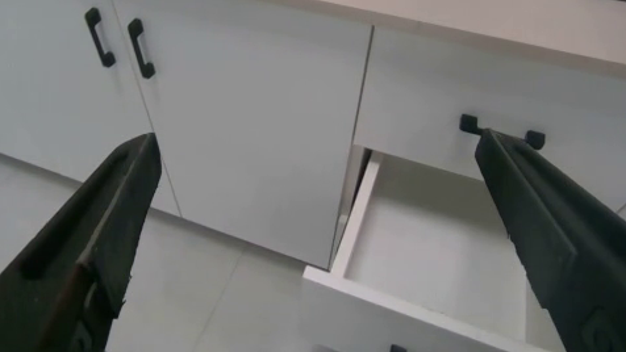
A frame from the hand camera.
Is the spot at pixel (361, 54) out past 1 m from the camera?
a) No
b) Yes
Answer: a
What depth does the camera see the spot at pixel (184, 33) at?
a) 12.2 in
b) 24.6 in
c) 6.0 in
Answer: b
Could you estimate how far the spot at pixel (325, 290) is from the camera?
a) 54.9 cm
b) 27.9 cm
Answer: a
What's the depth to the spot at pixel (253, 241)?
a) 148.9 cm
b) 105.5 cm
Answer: b
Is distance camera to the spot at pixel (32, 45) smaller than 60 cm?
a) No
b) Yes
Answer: a
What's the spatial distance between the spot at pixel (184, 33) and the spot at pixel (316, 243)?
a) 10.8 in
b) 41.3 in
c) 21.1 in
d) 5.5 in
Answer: c
